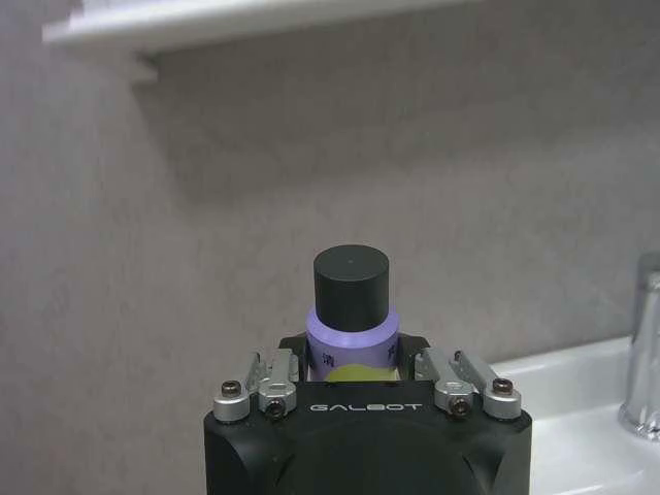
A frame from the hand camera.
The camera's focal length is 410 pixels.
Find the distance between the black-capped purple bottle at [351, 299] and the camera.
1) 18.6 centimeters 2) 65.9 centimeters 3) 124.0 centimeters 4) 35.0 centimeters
1
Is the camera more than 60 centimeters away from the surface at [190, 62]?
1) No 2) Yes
1
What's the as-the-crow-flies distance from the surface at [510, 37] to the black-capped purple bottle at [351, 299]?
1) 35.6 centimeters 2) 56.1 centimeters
1
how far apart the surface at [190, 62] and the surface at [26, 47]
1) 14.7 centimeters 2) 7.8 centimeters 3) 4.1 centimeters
1
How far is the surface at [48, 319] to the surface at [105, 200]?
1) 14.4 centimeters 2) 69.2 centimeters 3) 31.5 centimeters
1
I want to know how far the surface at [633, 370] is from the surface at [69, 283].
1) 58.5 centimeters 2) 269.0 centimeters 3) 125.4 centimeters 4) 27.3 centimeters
1
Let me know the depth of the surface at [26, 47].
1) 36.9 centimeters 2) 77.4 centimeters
1
